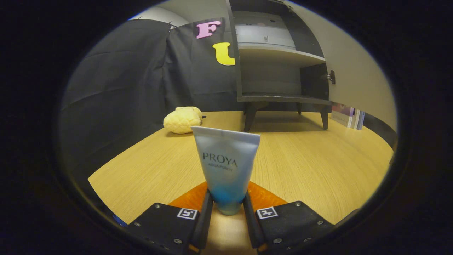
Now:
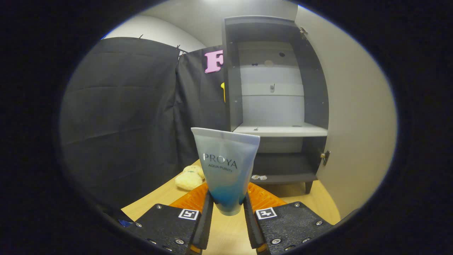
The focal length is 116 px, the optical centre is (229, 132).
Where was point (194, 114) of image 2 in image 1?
[184, 71]
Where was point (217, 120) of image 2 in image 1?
[210, 73]
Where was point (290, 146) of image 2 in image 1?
[290, 89]
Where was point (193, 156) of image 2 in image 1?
hidden
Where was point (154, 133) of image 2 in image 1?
[141, 93]
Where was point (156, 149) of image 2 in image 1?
[142, 111]
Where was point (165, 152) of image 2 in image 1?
[152, 114]
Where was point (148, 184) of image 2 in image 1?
hidden
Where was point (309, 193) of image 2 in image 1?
[327, 130]
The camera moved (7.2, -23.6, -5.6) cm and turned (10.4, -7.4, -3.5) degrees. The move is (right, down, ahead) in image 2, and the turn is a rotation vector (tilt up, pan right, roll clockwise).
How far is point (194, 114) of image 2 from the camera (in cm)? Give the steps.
Match in image 1: (184, 71)
Lens distortion: too large to triangulate
Estimated depth: about 87.5 cm
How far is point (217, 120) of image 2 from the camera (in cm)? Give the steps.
Match in image 1: (210, 73)
Lens distortion: too large to triangulate
Estimated depth: about 85.2 cm
